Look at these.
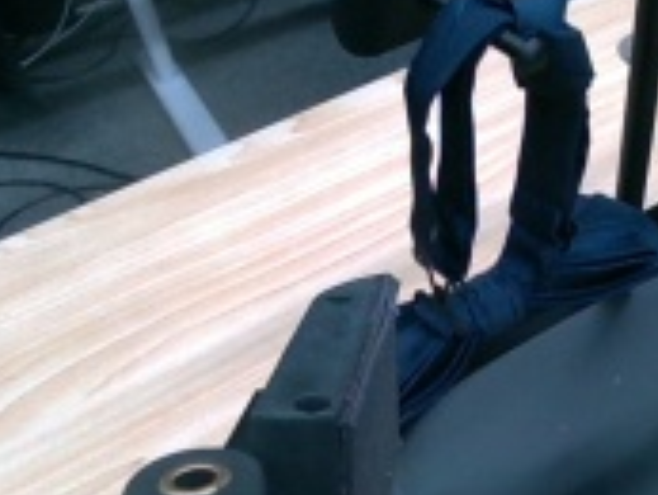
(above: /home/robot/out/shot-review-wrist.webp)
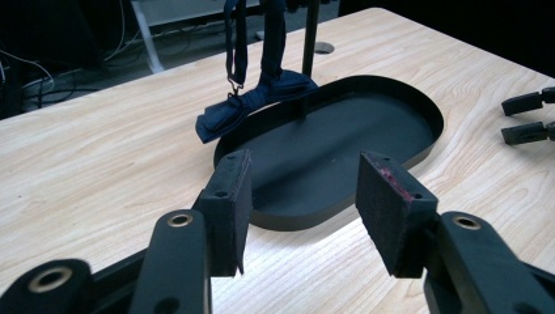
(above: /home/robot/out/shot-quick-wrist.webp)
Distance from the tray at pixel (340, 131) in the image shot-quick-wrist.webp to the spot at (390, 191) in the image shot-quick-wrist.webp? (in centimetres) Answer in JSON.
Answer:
{"result_cm": 30.0}
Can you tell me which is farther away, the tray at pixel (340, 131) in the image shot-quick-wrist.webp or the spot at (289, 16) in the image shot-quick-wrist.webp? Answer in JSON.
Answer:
{"result": "spot at (289, 16) in the image shot-quick-wrist.webp"}
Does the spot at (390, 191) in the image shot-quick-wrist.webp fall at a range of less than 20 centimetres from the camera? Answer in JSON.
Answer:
{"result": true}
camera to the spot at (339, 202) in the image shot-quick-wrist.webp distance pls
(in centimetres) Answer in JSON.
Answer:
{"result_cm": 26.9}
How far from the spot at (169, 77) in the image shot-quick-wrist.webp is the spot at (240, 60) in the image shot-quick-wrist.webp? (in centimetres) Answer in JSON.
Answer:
{"result_cm": 28.2}
